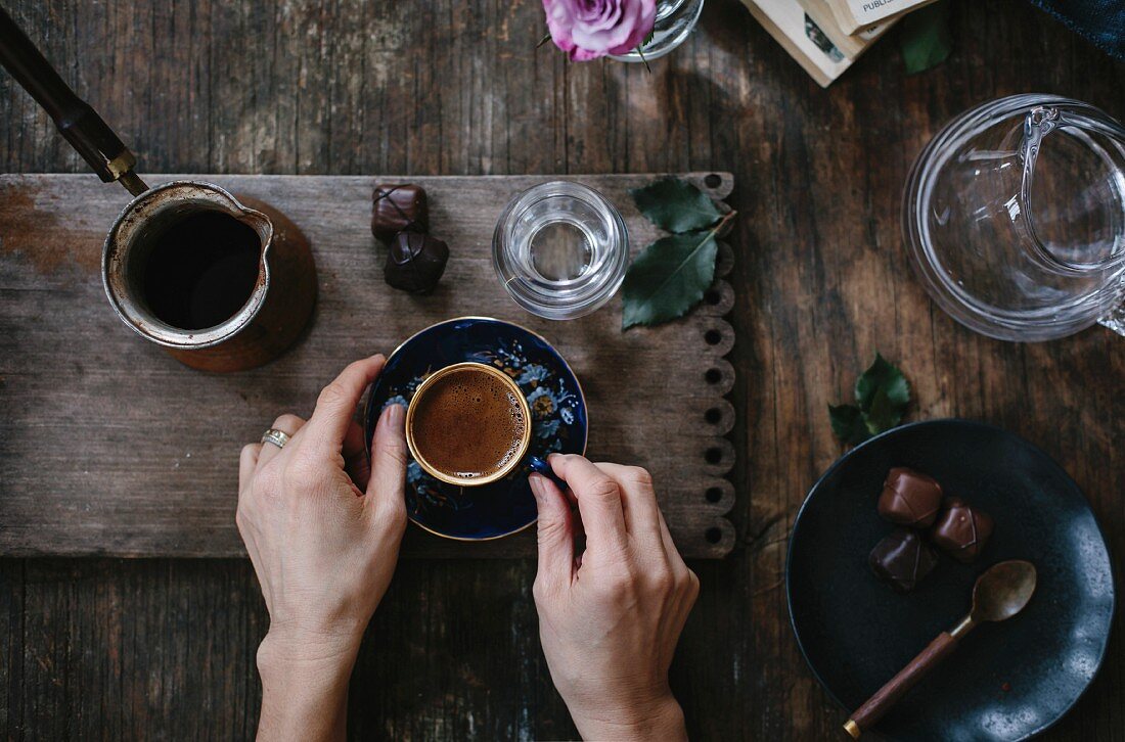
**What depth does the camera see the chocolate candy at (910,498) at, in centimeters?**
46 centimeters

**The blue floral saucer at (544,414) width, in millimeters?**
112 millimeters

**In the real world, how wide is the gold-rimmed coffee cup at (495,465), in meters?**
0.06 meters

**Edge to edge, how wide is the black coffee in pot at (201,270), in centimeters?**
6 centimeters

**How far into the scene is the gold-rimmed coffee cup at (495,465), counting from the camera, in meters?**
0.45 meters

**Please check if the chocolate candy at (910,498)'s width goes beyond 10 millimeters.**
Yes

